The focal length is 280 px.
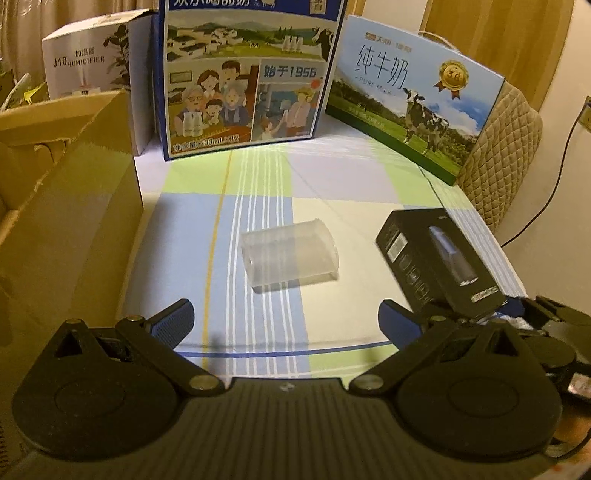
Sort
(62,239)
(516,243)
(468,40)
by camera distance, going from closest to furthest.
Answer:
(62,239), (468,40), (516,243)

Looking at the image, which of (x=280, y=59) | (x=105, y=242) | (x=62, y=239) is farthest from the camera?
(x=280, y=59)

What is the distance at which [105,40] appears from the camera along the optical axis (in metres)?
0.192

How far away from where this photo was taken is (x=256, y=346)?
0.194 m

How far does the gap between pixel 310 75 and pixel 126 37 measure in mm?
236

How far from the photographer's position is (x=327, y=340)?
0.680 ft

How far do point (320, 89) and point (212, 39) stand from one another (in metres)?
0.171

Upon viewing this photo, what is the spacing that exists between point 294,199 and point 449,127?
272mm

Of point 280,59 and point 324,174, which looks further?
point 324,174

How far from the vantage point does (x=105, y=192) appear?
0.162 m

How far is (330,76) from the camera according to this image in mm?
344

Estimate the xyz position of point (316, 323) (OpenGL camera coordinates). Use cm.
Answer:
(1.6, -6.6, -21.5)

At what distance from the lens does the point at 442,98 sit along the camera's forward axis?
341 millimetres

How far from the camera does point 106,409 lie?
42mm

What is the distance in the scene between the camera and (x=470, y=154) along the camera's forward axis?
0.360 m

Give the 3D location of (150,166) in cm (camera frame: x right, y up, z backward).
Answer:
(-17.9, 9.0, -30.6)

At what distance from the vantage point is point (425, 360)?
69 millimetres

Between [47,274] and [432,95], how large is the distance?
0.476 meters

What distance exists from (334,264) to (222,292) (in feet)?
0.313

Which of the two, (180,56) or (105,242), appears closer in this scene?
(105,242)

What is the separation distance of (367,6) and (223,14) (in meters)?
0.642

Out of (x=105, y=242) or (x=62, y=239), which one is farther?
(x=105, y=242)

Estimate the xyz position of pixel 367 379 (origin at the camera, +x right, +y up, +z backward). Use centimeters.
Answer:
(1.8, -3.4, -6.2)
